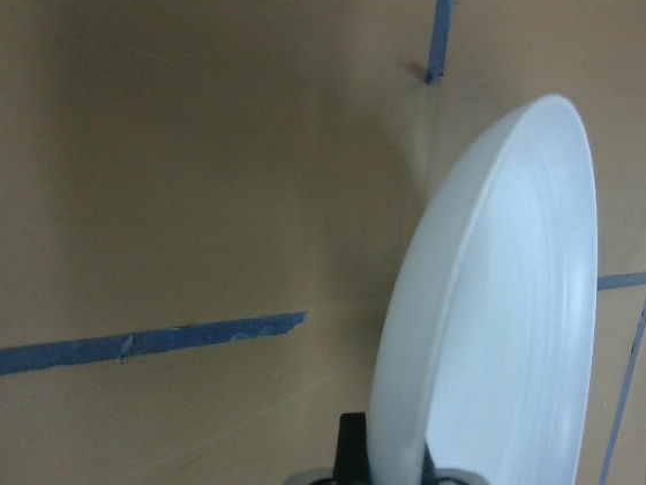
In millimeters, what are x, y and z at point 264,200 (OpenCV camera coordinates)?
(-25, -18, 228)

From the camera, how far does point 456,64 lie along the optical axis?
0.259 metres

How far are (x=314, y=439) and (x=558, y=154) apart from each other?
180mm

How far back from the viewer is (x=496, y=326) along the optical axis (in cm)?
20.9

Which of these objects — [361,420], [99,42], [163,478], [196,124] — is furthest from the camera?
[163,478]

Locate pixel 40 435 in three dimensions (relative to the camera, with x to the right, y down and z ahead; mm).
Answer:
(-109, 74, 206)

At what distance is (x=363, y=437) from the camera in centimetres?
14.1

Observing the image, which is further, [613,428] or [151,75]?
[613,428]

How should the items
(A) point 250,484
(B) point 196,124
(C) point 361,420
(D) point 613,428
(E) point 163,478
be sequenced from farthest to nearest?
1. (D) point 613,428
2. (A) point 250,484
3. (E) point 163,478
4. (B) point 196,124
5. (C) point 361,420

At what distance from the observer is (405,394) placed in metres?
0.115

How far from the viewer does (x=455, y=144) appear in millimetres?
270

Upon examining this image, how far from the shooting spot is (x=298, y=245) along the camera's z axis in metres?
0.241

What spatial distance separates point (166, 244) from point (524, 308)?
14.6 centimetres

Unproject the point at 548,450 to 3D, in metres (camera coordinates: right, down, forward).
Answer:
(0.099, 0.092, 0.231)

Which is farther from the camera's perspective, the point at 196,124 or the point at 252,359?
the point at 252,359

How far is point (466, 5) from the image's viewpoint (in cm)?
25.5

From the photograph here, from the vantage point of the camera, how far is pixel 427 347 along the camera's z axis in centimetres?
11.2

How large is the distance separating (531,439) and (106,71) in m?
0.224

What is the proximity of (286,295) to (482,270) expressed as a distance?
0.091 m

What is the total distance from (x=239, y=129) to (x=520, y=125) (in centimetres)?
11.5

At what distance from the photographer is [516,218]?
0.197 meters

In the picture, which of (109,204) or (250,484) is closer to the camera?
(109,204)

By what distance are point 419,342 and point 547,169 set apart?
0.109m
